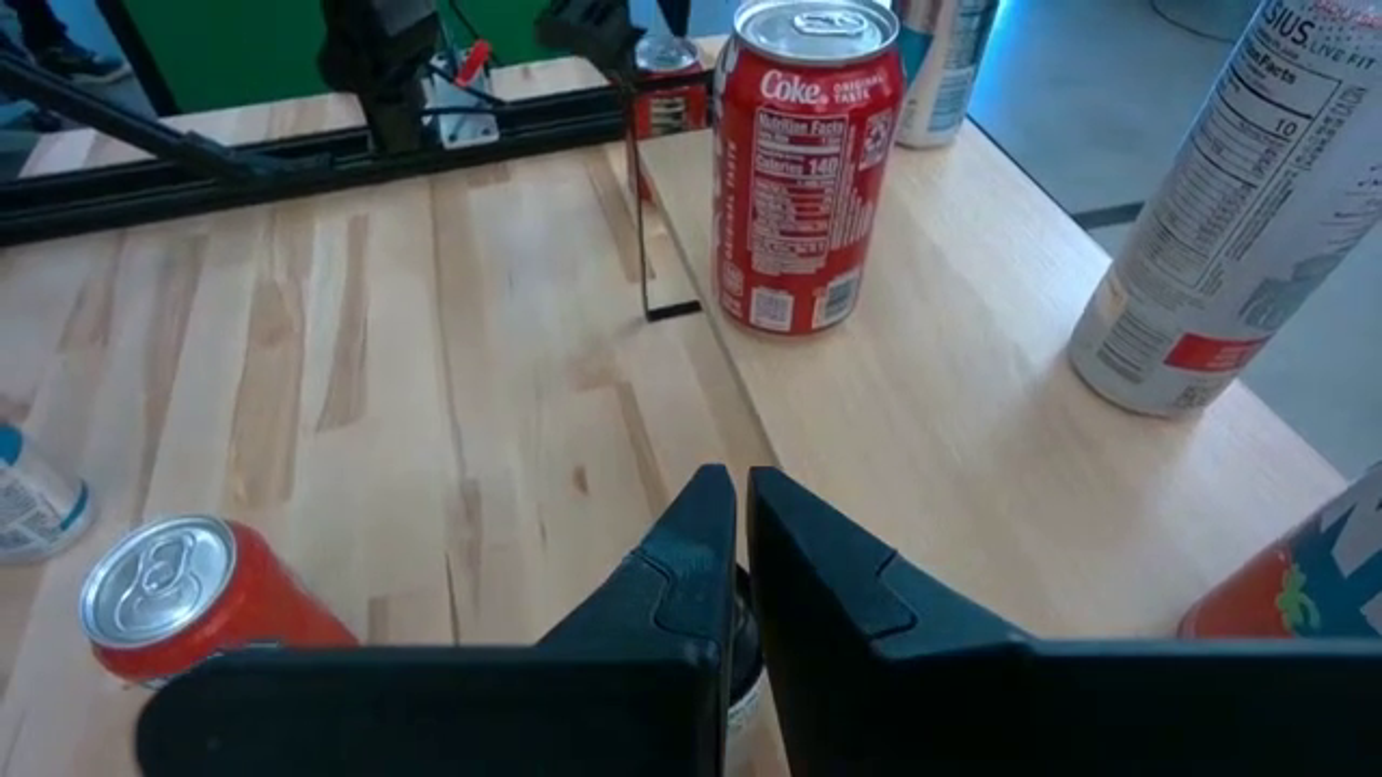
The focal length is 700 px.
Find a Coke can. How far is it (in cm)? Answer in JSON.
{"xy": [808, 67], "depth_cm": 21.7}
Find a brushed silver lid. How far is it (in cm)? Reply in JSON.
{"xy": [156, 581], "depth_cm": 26.7}
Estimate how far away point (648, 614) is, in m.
0.062
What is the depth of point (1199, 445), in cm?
26.6
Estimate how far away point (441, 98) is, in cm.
66.2
